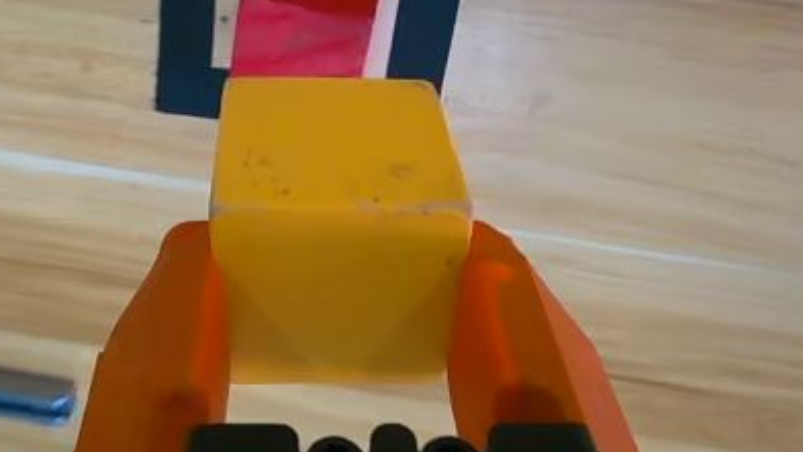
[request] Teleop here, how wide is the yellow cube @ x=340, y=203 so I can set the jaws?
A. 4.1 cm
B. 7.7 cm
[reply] A
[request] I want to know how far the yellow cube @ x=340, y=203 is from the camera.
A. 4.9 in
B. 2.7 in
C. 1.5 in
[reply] A
